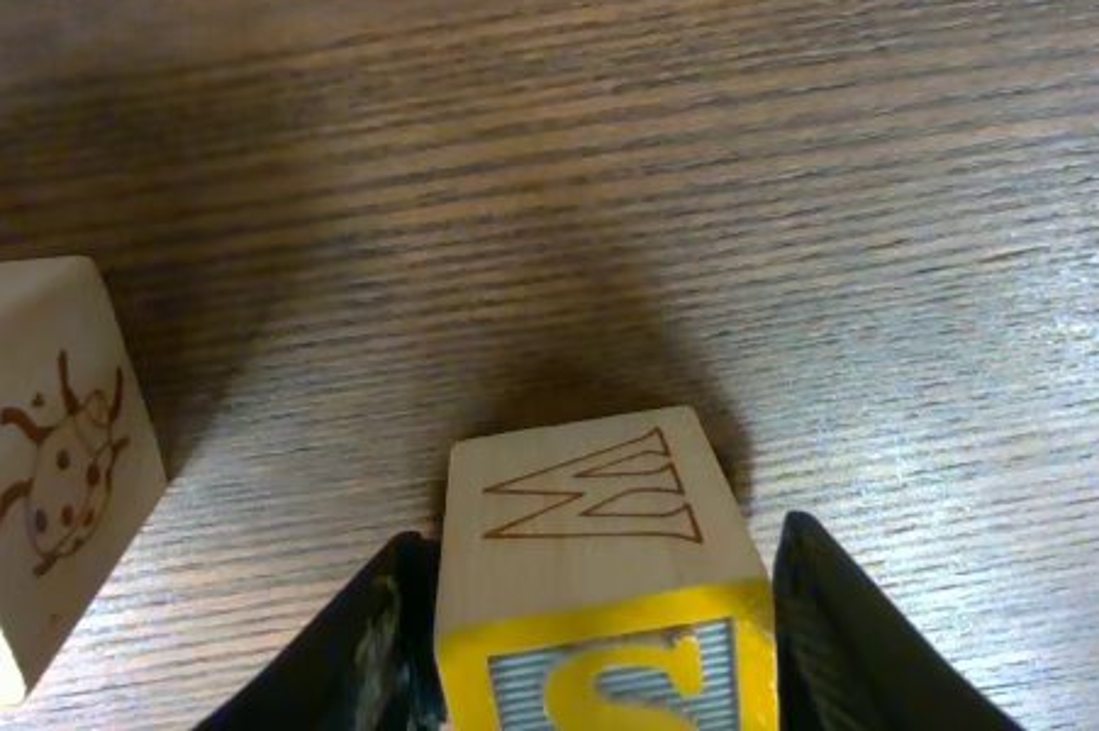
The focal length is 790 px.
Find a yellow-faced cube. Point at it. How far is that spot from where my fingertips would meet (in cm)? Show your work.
Where the fingertips would meet: pixel (577, 574), depth: about 9.5 cm
Yellow-faced cube: pixel (600, 593), depth: about 7.4 cm
Ahead = object depth - fingertip depth = 7.4 - 9.5 = -2.1 cm
Right of the fingertips: about 0.2 cm
Down from the fingertips: about -0.6 cm
Straight-line distance = sqrt(ahead^2 + right^2 + down^2) = sqrt((-2.1)^2 + 0.2^2 + (-0.6)^2) = 2.2 cm
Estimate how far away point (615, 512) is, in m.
0.08
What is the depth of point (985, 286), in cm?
9.4
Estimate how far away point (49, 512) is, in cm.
7.1
